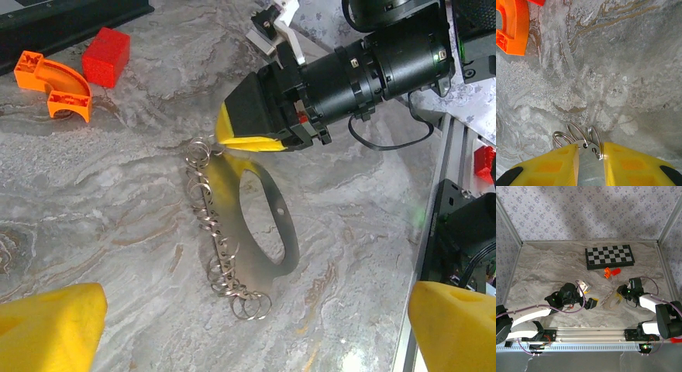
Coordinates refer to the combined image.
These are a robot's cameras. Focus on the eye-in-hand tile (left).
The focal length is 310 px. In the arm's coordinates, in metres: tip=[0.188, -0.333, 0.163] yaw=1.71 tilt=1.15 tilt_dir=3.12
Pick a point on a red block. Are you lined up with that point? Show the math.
Red block: at (104, 56)
Where the gripper would land if it went straight down: (182, 369)
Error right in the image ≈ -0.122 m
Error up in the image ≈ 0.256 m
Image right, in the arm's axes = (cos(yaw), sin(yaw)) = (cos(1.71), sin(1.71)) = (-0.139, 0.990)
Image up, in the arm's axes = (-sin(yaw), cos(yaw)) = (-0.990, -0.139)
Move = error right × image right + error up × image up = -0.122 × (-0.139, 0.990) + 0.256 × (-0.990, -0.139) = (-0.236, -0.156) m
Target = tip + move = (0.188, -0.333) + (-0.236, -0.156) = (-0.048, -0.489) m
Length of the move = √((-0.236)² + (-0.156)²) = 0.283 m
Lined up (within 0.02 m)? 0.283 ≥ 0.02, so no
